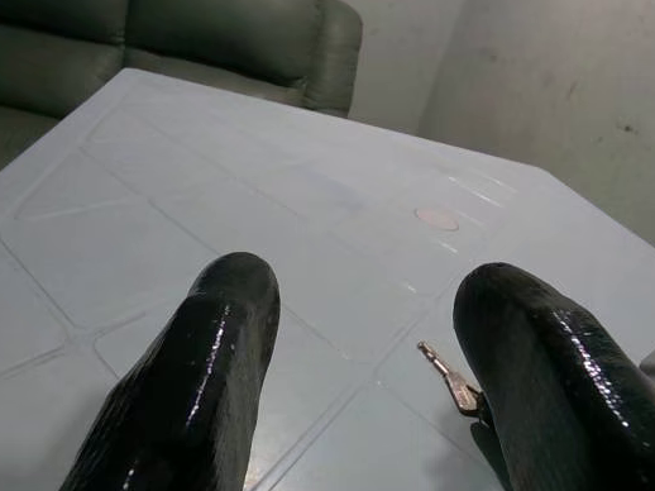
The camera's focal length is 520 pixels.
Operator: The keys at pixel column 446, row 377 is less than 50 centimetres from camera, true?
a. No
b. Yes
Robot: b.
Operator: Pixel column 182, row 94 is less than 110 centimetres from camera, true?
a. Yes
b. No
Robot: a.
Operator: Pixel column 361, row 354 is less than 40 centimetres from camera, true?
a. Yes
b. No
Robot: a.
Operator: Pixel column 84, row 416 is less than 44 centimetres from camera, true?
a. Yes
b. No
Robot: a.
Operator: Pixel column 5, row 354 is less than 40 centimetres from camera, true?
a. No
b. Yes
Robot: b.
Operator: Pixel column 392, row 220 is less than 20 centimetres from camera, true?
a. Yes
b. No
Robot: b.
